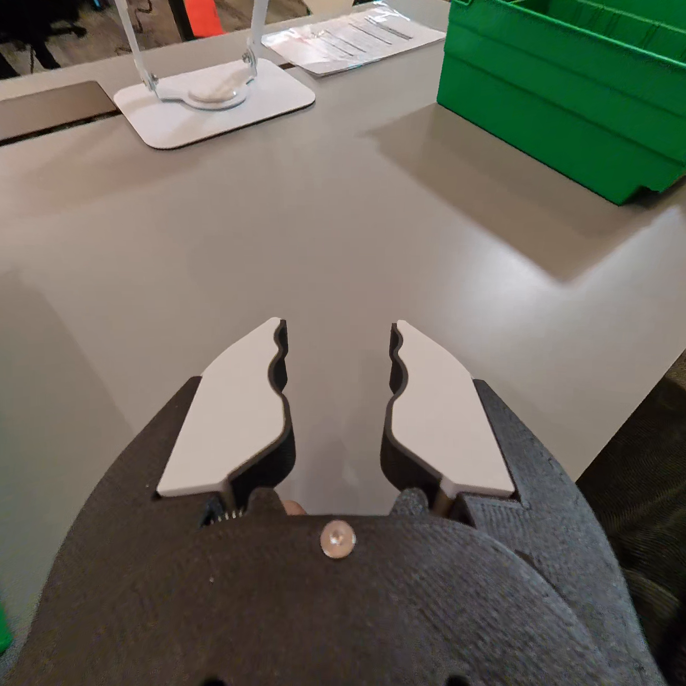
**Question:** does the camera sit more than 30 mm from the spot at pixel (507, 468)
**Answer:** Yes

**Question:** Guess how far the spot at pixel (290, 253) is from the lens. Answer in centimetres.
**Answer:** Around 25.5 cm

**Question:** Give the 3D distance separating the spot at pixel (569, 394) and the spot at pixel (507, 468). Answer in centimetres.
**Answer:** Around 17.8 cm

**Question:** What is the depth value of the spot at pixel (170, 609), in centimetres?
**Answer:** Around 4.2 cm

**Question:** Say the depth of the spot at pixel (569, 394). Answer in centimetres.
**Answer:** Around 19.8 cm

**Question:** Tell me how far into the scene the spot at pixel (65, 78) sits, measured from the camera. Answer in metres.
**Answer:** Around 0.401 m

